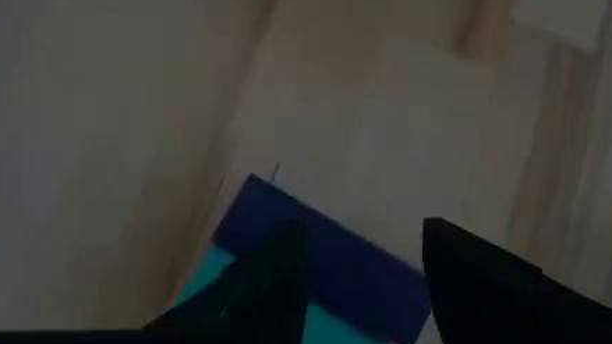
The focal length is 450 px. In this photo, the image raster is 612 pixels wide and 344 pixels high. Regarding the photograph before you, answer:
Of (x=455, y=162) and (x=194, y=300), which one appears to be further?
(x=455, y=162)

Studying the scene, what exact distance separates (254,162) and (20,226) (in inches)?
3.07

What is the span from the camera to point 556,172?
17.6 centimetres

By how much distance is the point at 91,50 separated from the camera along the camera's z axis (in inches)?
6.26

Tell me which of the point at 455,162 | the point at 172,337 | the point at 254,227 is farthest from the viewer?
the point at 455,162

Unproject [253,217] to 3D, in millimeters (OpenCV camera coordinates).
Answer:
(-17, 15, 147)

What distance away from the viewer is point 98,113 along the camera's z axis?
157mm

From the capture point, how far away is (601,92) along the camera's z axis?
18.3 centimetres

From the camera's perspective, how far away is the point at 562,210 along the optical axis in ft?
0.573

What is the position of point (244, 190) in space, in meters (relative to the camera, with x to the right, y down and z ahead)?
(-0.020, 0.006, 0.147)

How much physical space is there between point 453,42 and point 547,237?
0.085 meters

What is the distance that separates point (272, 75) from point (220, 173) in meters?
0.040

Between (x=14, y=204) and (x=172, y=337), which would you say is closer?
(x=172, y=337)

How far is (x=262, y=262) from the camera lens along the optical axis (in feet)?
0.259

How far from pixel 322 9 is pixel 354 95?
0.118 feet

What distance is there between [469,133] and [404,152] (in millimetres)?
28

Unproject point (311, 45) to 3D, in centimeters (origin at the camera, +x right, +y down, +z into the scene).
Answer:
(0.2, -4.8, 17.0)

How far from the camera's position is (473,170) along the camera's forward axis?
172 mm

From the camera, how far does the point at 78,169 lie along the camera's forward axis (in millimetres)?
154

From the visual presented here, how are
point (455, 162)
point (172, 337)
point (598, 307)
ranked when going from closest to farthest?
point (172, 337) < point (598, 307) < point (455, 162)

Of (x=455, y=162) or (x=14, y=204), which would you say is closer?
(x=14, y=204)

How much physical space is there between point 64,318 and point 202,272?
4.7cm

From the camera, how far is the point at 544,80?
0.181 m
